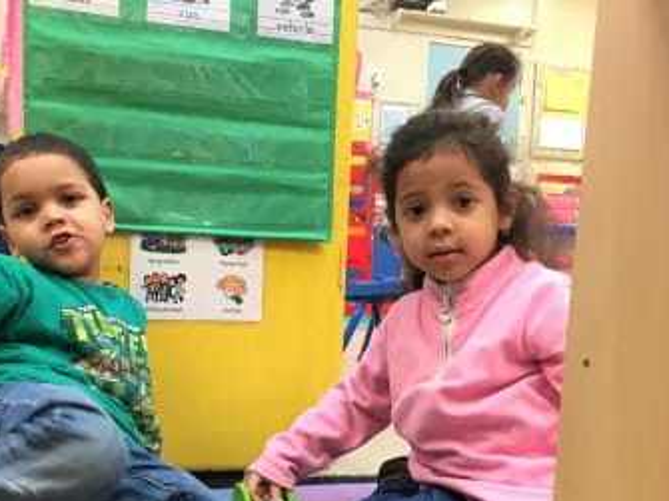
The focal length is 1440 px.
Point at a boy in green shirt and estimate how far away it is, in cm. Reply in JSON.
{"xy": [32, 406], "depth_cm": 174.4}
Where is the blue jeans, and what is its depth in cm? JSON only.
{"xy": [60, 500], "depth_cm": 172.9}
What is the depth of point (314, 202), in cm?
241.8
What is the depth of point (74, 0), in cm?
222.6
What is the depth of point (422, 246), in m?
2.01
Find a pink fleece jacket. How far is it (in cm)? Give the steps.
Location: (454, 392)
Endpoints: (278, 484), (566, 328)
Apparent size = sqrt((566 - 278)^2 + (484 - 328)^2) = 328 px
True size ≈ 44.0 cm
Depth = focal length * true size / apparent size = 1440 * 44.0 / 328 = 193.2 cm
